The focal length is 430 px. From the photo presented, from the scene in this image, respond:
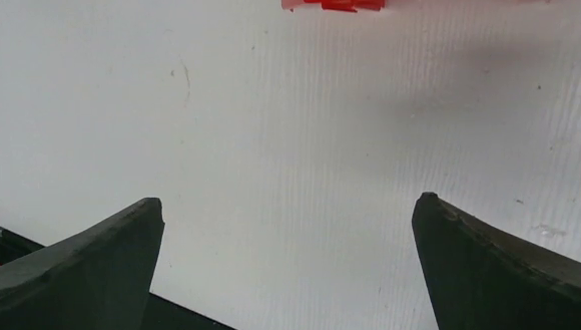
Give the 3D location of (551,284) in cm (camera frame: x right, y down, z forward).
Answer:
(4.5, 2.0, 7.4)

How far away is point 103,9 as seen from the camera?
395mm

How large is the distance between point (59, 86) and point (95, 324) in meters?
0.420

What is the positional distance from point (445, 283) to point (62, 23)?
44.3cm

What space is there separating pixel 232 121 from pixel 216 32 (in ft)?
0.238

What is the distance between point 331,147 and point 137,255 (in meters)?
0.214

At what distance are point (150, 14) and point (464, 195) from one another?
0.960 ft

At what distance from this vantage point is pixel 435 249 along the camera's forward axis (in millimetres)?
128

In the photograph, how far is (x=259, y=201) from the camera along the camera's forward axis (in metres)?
0.364

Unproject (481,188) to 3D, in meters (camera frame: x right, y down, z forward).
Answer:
(0.123, 0.015, 0.278)

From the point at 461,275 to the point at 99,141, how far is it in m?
0.412

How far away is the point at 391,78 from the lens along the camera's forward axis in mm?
288

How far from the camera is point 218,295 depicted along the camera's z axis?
16.31 inches

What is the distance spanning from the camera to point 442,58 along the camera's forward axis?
270mm

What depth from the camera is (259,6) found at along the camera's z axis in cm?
32.0

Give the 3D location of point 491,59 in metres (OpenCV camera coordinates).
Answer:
(0.121, -0.063, 0.257)

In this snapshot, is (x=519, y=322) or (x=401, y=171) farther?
(x=401, y=171)

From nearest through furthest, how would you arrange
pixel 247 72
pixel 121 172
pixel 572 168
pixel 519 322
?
pixel 519 322 → pixel 572 168 → pixel 247 72 → pixel 121 172

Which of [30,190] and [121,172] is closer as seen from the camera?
[121,172]

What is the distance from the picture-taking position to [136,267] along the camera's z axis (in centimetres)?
12.4

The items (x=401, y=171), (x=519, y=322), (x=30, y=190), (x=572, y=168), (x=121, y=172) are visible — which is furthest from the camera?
(x=30, y=190)

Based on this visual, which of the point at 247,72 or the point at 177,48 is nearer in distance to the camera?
the point at 247,72

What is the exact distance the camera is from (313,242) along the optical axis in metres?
0.349
